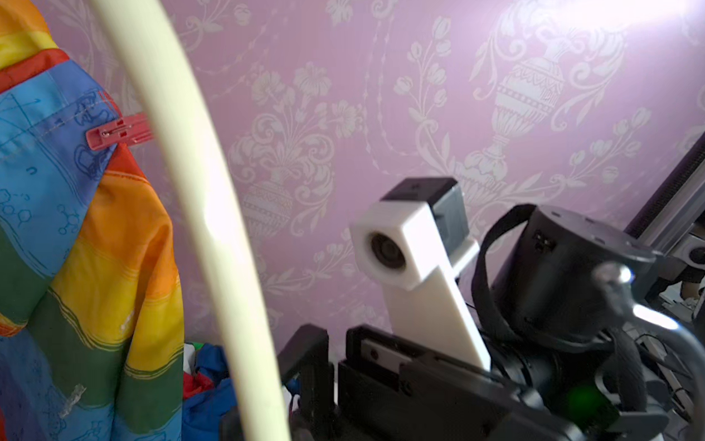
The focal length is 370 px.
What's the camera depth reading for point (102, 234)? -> approximately 9.1 inches
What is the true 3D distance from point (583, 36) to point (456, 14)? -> approximately 6.3 inches
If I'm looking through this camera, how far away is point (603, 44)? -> approximately 21.8 inches
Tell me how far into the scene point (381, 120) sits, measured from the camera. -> approximately 21.9 inches
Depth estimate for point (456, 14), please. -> approximately 20.5 inches
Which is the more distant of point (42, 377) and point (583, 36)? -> point (583, 36)
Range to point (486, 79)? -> approximately 21.8 inches
